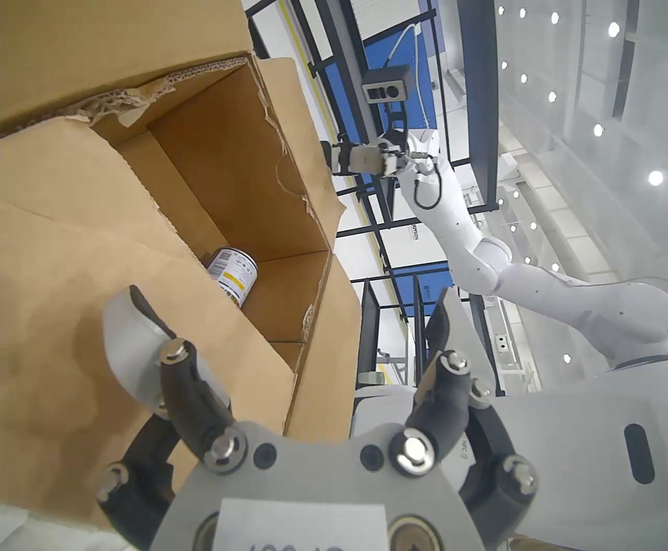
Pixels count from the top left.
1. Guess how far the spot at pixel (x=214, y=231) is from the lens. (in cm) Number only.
35.3
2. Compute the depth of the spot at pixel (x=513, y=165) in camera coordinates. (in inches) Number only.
190.9
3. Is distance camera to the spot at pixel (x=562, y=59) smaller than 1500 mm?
No.
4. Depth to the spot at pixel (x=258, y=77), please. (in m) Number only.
0.226
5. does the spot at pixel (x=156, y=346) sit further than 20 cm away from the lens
No.
